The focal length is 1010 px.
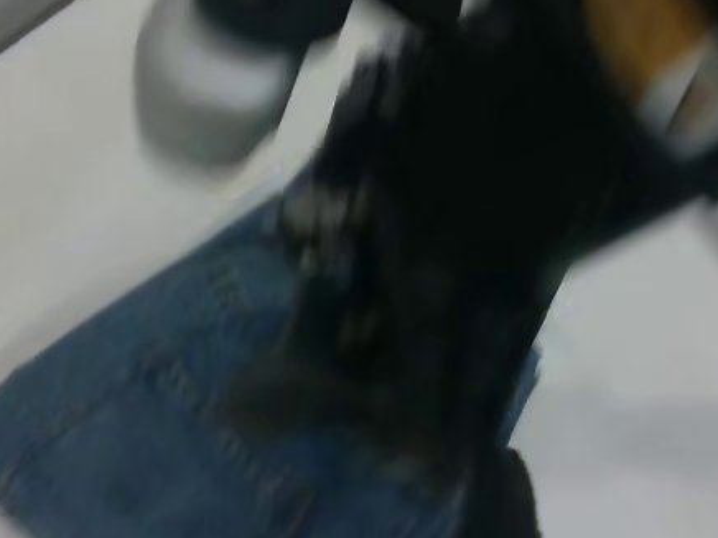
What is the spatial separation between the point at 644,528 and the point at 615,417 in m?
0.06

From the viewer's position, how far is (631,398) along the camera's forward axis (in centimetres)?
49.5

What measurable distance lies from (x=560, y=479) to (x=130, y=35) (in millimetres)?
312

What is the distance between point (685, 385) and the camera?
50.5cm

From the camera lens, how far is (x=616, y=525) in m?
0.46

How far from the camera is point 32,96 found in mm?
501

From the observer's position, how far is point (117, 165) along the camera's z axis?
1.618 feet

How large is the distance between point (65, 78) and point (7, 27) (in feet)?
0.25

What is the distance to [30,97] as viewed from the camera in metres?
0.50

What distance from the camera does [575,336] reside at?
1.665 feet

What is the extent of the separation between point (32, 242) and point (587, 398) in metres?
0.27

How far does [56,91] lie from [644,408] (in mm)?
329

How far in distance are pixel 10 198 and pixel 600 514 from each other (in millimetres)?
308

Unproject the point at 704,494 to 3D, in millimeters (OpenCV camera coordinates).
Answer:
(165, 108, 476)

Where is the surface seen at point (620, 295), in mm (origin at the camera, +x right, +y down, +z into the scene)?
(137, 14, 524)

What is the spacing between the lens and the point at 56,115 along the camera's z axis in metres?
0.50

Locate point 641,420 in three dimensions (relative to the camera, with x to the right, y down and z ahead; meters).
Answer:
(0.139, 0.075, 0.490)

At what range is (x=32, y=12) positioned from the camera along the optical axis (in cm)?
57.0
